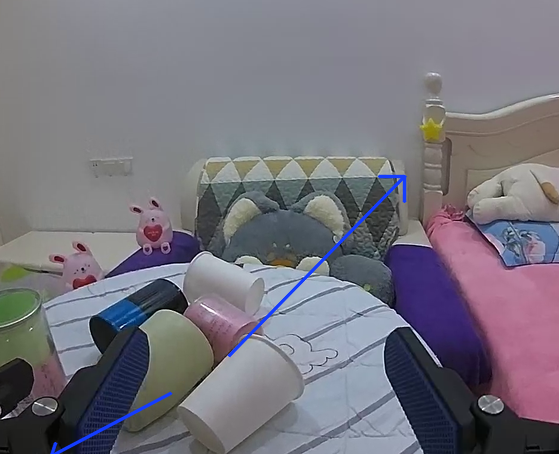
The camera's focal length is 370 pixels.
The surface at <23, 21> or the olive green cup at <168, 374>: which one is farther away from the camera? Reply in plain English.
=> I think the surface at <23, 21>.
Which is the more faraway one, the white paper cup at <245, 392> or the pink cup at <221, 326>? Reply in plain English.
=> The more distant is the pink cup.
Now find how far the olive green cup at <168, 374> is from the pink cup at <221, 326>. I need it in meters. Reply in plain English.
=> Best guess: 0.077 metres.
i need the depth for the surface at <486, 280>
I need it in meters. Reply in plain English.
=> I'd estimate 0.779 metres.
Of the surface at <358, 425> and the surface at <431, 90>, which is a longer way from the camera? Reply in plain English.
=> The surface at <431, 90> is farther.
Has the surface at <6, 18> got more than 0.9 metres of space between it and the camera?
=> Yep.
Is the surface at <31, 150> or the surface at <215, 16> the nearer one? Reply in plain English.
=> It's the surface at <215, 16>.
